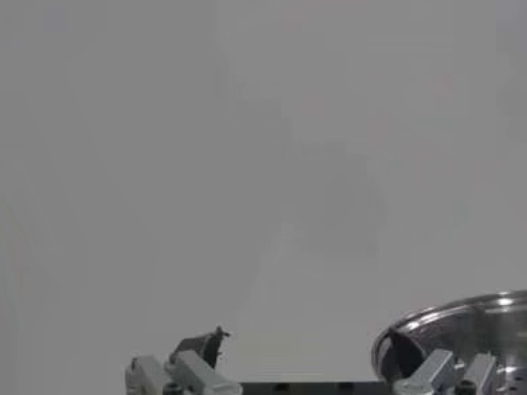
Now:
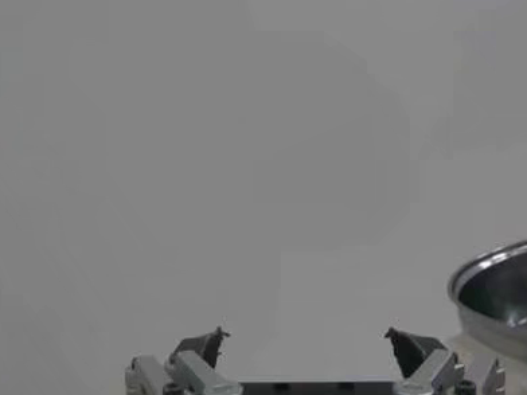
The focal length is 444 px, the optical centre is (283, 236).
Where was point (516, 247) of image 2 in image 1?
[447, 309]
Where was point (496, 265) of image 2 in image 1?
[424, 327]
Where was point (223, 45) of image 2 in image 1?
[186, 71]
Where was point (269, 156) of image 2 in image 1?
[222, 186]
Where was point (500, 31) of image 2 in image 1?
[460, 87]
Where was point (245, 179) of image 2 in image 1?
[196, 206]
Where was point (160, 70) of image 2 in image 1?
[119, 89]
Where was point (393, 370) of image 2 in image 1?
out of view
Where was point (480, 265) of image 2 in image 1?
[408, 325]
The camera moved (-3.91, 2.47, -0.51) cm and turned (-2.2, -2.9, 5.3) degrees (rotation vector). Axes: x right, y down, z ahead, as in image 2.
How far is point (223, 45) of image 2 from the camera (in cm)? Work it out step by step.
Same point in image 1: (186, 71)
Lens distortion: small
Corrected for the turn = (186, 71) rotated by (2.2, 2.9, -5.3) degrees = (192, 62)
Disparity in x = 192 - 223 = -31 px
Pixels from centre = 192 - 283 = -91 px
Depth = (focal length × move right - pixels from centre × move ahead) / disparity = (444 × (-3.91) - (-91) × (-0.51)) / (-31) = (-1736.04 - 46.41) / (-31) = -1782.45 / (-31) = 57.5 cm
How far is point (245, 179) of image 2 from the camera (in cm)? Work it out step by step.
Same point in image 1: (196, 206)
Lens distortion: small
Corrected for the turn = (196, 206) rotated by (2.2, 2.9, -5.3) degrees = (216, 196)
Disparity in x = 216 - 245 = -29 px
Pixels from centre = 216 - 283 = -67 px
Depth = (focal length × move right - pixels from centre × move ahead) / disparity = (444 × (-3.91) - (-67) × (-0.51)) / (-29) = (-1736.04 - 34.17) / (-29) = -1770.21 / (-29) = 61.0 cm
